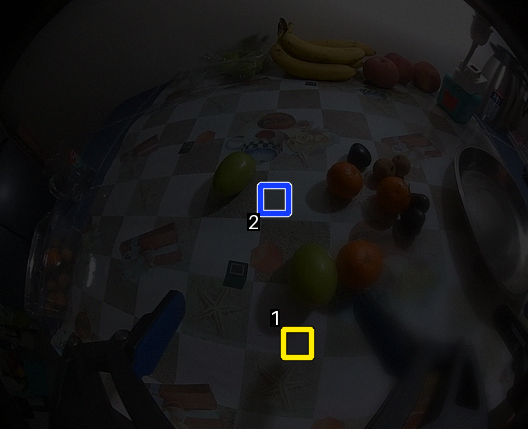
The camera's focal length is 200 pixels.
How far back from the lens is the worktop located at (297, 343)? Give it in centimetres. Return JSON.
{"answer_cm": 15.0}
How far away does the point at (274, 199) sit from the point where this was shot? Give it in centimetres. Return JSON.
{"answer_cm": 20.7}
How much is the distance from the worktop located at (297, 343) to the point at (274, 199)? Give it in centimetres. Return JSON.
{"answer_cm": 14.0}
